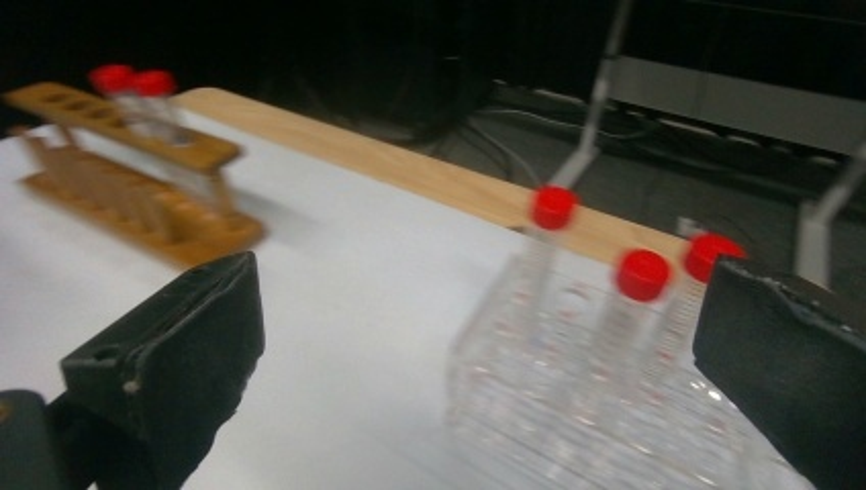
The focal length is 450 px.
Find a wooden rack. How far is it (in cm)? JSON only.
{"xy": [188, 227], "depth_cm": 35.9}
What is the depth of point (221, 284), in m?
0.074
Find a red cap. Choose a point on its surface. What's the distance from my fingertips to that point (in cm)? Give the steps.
Where the fingertips would meet: pixel (467, 270), depth ≈ 11.2 cm
Red cap: pixel (554, 201), depth ≈ 20.1 cm
Forward = object depth - fingertip depth = 20.1 - 11.2 = 8.9 cm
Right of the fingertips ≈ 4.7 cm
Down from the fingertips ≈ -2.6 cm
Distance = sqrt(forward^2 + right^2 + down^2) = sqrt(8.9^2 + 4.7^2 + (-2.6)^2) = 10.4 cm
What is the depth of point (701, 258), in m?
0.177
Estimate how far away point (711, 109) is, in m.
1.410
